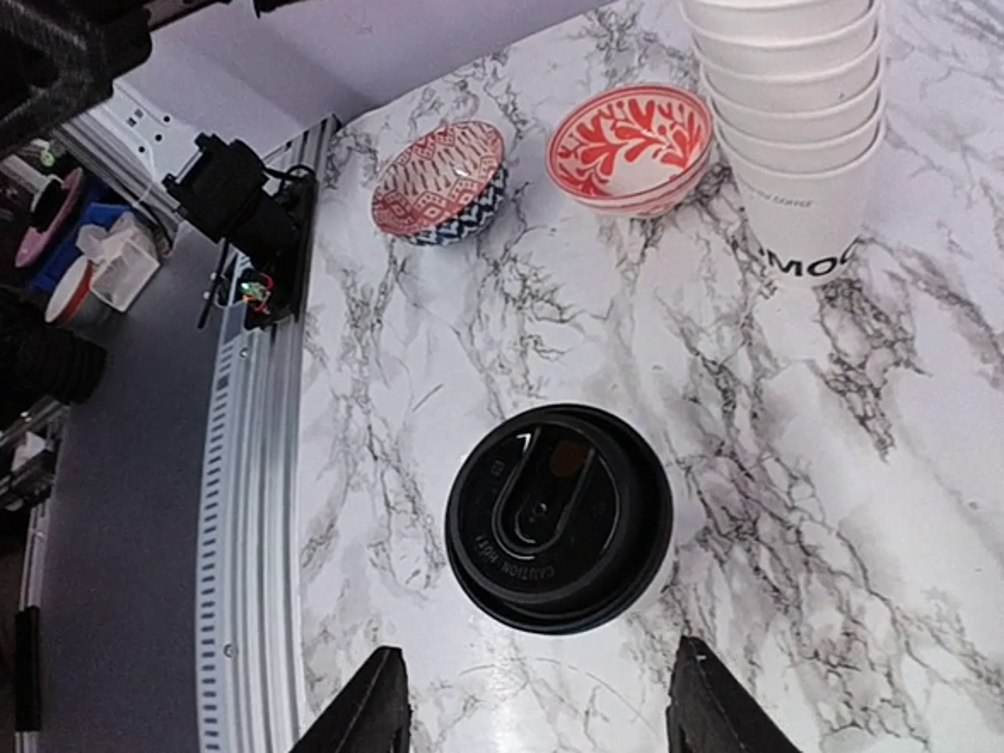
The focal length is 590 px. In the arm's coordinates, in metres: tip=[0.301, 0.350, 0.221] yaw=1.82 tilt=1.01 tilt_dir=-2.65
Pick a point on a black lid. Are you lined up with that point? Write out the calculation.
Black lid: at (559, 504)
Going straight down, the gripper lands at: (686, 670)
Error right in the picture ≈ -0.026 m
Error up in the picture ≈ 0.060 m
Picture right, in the arm's axes = (cos(yaw), sin(yaw)) = (cos(1.82), sin(1.82)) = (-0.247, 0.969)
Picture up, in the arm's axes = (-sin(yaw), cos(yaw)) = (-0.969, -0.247)
Move = error right × picture right + error up × picture up = -0.026 × (-0.247, 0.969) + 0.060 × (-0.969, -0.247) = (-0.052, -0.040) m
Goal = tip + move = (0.301, 0.350) + (-0.052, -0.040) = (0.249, 0.310) m
Distance to move = √((-0.052)² + (-0.040)²) = 0.066 m
Lined up (within 0.02 m)? 0.066 ≥ 0.02, so no
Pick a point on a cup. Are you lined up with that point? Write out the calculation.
Cup: at (772, 21)
Going straight down, the gripper lands at: (686, 670)
Error right in the picture ≈ 0.088 m
Error up in the picture ≈ 0.195 m
Picture right, in the arm's axes = (cos(yaw), sin(yaw)) = (cos(1.82), sin(1.82)) = (-0.247, 0.969)
Picture up, in the arm's axes = (-sin(yaw), cos(yaw)) = (-0.969, -0.247)
Move = error right × picture right + error up × picture up = 0.088 × (-0.247, 0.969) + 0.195 × (-0.969, -0.247) = (-0.211, 0.037) m
Goal = tip + move = (0.301, 0.350) + (-0.211, 0.037) = (0.090, 0.387) m
Distance to move = √((-0.211)² + 0.037²) = 0.214 m
Lined up (within 0.02 m)? 0.214 ≥ 0.02, so no
